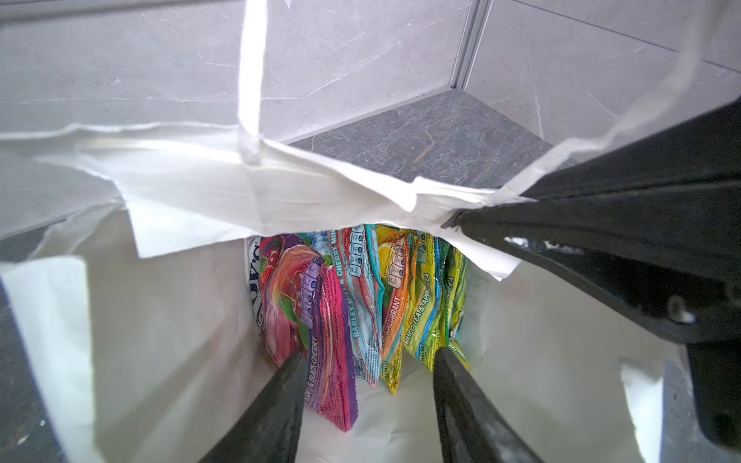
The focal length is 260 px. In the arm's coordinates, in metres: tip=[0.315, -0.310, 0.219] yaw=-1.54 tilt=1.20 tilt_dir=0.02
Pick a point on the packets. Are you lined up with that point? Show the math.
Packets: pixel (333, 321)
Spot straight below the gripper: (363, 425)
Error right in the picture ≈ -0.021 m
Error up in the picture ≈ 0.042 m
Picture right, in the arm's axes = (cos(yaw), sin(yaw)) = (cos(-1.54), sin(-1.54)) = (0.031, -1.000)
Picture up, in the arm's axes = (-sin(yaw), cos(yaw)) = (1.000, 0.031)
Move = error right × picture right + error up × picture up = -0.021 × (0.031, -1.000) + 0.042 × (1.000, 0.031) = (0.041, 0.022) m
New position = tip + move = (0.315, -0.310) + (0.041, 0.022) = (0.356, -0.288) m
Length of the move = √(0.041² + 0.022²) = 0.047 m
Lined up (within 0.02 m)? 0.047 ≥ 0.02, so no
